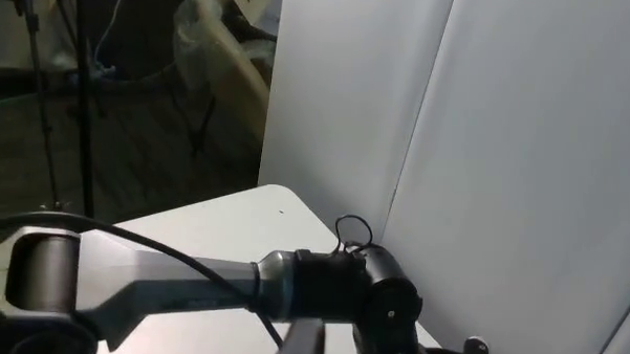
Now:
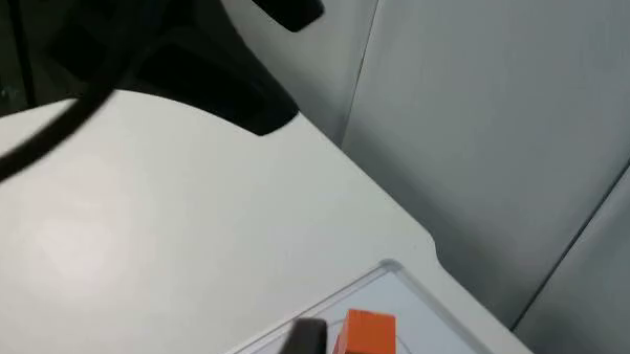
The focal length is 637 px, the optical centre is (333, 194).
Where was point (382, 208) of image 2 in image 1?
hidden
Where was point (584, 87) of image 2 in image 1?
[592, 232]
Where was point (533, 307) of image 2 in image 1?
out of view
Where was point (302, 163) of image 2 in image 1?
hidden
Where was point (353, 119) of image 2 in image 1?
[385, 245]
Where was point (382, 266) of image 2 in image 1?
out of view
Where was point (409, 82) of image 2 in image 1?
[436, 215]
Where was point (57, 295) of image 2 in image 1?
out of view
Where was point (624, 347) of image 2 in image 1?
out of view
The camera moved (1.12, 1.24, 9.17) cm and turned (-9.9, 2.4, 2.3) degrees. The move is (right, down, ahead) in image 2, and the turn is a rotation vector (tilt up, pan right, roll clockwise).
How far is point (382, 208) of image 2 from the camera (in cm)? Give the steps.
In image 1: hidden, so can't triangulate
Depth ≈ 91.2 cm
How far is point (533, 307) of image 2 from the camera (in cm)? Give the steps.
In image 1: out of view, so can't triangulate
Depth ≈ 83.3 cm
